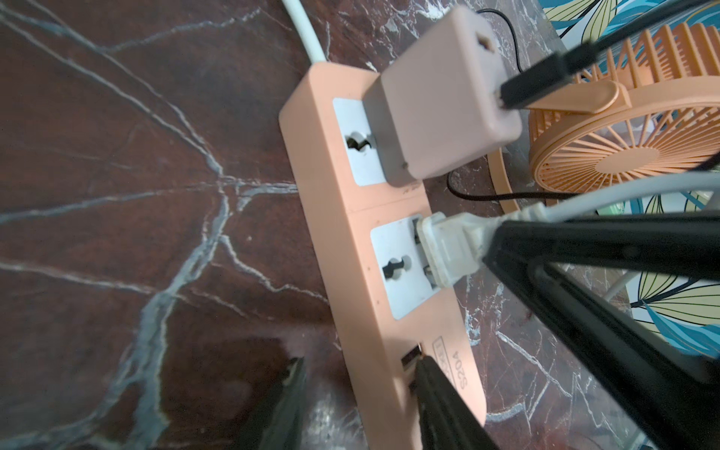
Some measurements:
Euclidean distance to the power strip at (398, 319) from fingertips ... 0.02m
